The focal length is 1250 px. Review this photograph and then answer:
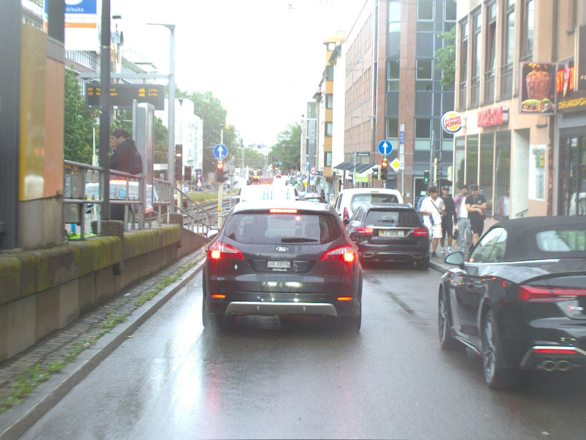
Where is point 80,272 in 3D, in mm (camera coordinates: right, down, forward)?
(-2165, 535, 12810)

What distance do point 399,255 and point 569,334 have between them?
17974 millimetres

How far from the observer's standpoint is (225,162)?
51652mm

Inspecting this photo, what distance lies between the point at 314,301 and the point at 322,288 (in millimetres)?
179

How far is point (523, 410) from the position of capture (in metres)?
9.36

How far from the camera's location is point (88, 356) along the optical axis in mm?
11141

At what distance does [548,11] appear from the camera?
2672 cm

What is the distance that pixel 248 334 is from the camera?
13.5 m

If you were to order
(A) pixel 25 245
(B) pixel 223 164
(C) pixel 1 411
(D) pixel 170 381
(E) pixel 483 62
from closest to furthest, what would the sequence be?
1. (C) pixel 1 411
2. (D) pixel 170 381
3. (A) pixel 25 245
4. (E) pixel 483 62
5. (B) pixel 223 164

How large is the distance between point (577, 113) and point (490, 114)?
381 inches

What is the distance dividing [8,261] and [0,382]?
3.73ft

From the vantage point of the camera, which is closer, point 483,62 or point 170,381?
point 170,381

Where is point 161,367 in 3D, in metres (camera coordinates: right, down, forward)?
(-1.17, 1.31, 11.21)

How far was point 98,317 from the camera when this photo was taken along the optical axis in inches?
565

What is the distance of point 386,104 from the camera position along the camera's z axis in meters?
75.3

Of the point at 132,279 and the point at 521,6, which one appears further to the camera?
the point at 521,6

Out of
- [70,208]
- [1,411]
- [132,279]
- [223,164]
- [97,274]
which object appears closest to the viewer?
[1,411]

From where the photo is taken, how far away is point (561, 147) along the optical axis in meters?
24.6

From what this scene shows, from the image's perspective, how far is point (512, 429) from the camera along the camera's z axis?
901 centimetres

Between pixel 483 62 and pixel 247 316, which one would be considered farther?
pixel 483 62

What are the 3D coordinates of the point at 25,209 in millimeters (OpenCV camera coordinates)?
(-2322, -89, 10886)

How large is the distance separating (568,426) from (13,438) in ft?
13.4

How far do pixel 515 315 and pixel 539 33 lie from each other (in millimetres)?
19790
